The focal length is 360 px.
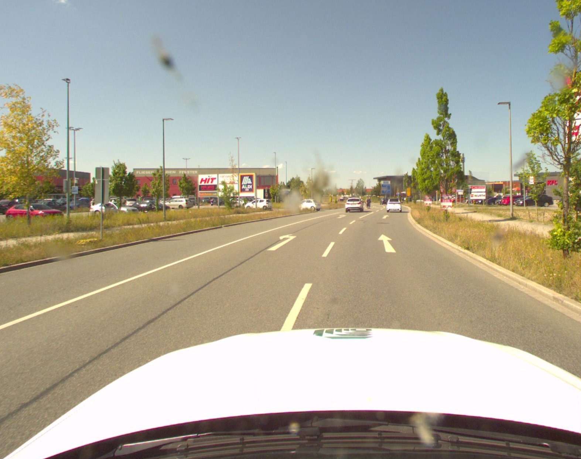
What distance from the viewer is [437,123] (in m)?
18.2

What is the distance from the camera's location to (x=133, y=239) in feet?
48.8

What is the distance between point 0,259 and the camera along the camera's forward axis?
9.61 m

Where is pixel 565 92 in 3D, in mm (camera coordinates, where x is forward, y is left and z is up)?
(6090, -5355, 2591)

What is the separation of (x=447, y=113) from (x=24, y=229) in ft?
67.8

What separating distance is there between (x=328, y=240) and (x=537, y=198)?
78.7 feet

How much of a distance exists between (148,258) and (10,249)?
4.93 metres

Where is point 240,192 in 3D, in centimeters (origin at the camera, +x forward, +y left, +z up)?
(4501, 586, 458)

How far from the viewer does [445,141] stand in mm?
18117

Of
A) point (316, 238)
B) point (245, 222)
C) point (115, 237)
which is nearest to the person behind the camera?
point (316, 238)

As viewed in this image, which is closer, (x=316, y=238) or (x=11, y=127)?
(x=316, y=238)

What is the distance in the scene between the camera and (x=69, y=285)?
738cm

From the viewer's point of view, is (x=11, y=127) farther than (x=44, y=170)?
No

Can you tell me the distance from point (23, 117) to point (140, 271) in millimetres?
14848

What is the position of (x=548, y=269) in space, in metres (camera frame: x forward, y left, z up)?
(5.71, -4.45, -0.69)

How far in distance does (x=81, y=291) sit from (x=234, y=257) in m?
3.55

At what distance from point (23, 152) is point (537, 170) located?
33089mm

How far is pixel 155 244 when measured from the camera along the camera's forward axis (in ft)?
45.5

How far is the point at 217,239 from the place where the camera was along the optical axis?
14.7m

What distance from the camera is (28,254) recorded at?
10.7m

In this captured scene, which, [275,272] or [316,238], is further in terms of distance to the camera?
[316,238]

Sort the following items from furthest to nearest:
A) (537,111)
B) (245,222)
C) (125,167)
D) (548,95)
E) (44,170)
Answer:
(125,167) → (245,222) → (44,170) → (537,111) → (548,95)

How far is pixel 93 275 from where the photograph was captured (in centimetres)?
827
